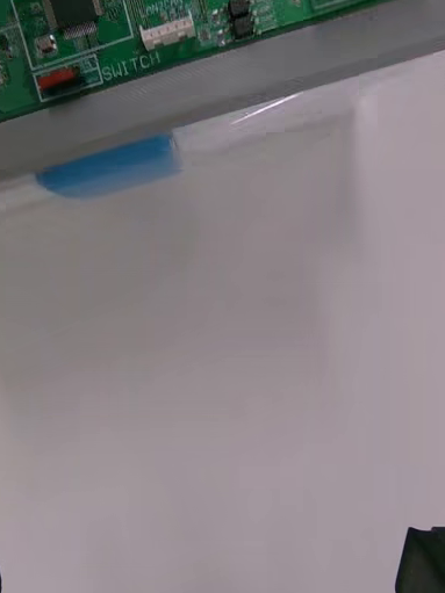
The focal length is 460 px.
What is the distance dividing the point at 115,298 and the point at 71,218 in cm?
5.2

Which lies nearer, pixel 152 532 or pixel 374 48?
pixel 374 48

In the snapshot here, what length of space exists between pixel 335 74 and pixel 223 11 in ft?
0.10

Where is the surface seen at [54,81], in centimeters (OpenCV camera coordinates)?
(-4.0, -5.1, 10.8)

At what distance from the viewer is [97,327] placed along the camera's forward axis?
26.7 centimetres

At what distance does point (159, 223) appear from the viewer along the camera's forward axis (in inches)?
10.18

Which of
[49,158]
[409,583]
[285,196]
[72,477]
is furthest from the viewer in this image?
[72,477]

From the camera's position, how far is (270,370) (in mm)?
266

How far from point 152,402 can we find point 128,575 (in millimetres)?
119

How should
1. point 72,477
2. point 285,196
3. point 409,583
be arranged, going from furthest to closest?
point 72,477
point 285,196
point 409,583

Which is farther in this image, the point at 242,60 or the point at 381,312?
the point at 381,312

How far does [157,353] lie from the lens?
268 millimetres

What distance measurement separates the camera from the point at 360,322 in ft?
0.85

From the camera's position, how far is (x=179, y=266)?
0.856 ft

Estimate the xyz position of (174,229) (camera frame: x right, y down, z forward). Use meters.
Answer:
(-0.027, -0.038, 0.259)

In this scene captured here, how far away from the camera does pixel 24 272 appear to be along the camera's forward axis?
26.5cm

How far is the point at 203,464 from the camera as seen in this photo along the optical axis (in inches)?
10.76

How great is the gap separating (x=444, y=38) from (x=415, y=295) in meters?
0.17

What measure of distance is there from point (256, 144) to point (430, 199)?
9.8 centimetres

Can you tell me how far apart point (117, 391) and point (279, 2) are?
8.65 inches

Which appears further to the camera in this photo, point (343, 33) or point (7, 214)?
point (7, 214)

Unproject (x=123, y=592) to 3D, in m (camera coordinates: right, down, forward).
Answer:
(-0.065, 0.194, 0.285)

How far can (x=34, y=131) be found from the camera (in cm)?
11.4
